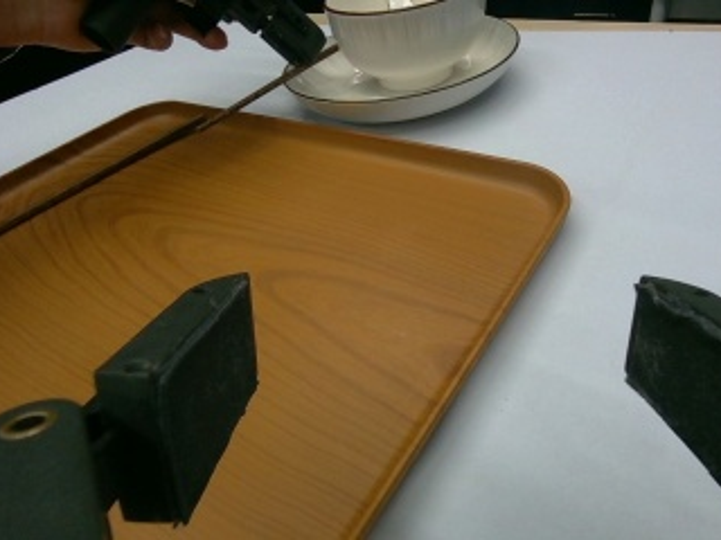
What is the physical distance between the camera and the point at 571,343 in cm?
18.2

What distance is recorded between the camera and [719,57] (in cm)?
33.5

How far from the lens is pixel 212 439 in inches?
3.11

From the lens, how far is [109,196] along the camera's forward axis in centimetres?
34.5

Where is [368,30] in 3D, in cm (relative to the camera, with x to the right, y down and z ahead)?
(0.6, -15.5, 31.5)

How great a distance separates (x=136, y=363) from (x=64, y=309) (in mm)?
227

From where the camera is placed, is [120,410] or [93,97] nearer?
[120,410]

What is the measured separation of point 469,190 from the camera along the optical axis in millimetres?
267

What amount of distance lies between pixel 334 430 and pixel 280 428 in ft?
0.07

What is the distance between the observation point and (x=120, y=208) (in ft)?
1.08

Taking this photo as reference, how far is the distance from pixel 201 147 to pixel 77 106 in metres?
0.23

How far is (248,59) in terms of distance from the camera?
0.54 meters

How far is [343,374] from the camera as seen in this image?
7.54 inches

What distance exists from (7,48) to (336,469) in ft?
1.04

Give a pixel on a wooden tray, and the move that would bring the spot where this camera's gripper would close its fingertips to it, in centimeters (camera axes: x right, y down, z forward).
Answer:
[316,259], offset (-3.9, -1.1, 13.6)

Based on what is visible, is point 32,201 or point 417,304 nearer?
point 417,304

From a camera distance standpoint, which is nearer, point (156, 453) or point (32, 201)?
point (156, 453)

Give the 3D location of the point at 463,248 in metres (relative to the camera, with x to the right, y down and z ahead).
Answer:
(0.049, -0.010, 0.232)

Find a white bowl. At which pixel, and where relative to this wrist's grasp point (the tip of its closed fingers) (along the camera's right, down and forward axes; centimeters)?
[406,39], offset (1.3, -15.6, 20.4)
